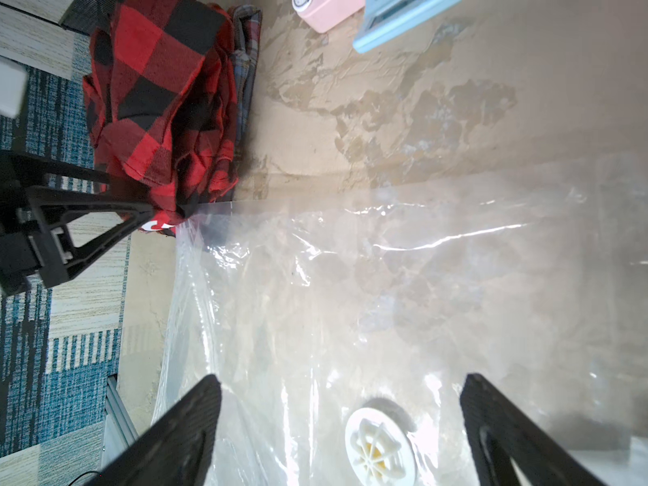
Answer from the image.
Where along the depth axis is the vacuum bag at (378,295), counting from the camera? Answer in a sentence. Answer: It's about 199 mm away.
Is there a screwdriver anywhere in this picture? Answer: No, there is no screwdriver in view.
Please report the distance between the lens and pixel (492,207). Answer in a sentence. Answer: I'd say 151 mm.
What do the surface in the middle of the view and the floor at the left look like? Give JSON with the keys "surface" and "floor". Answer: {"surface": "tan or beige, with worn, patchy marks", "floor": "patterned in blue and cream, like carpet"}
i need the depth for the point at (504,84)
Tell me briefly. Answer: Looks like 148 mm.
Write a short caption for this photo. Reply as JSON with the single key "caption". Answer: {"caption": "A clear plastic bag with a round white valve lies flat near a bundle of plaid cloth, seen from above with black gripper parts in view."}
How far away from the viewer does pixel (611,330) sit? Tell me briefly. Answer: Somewhere near 118 mm.
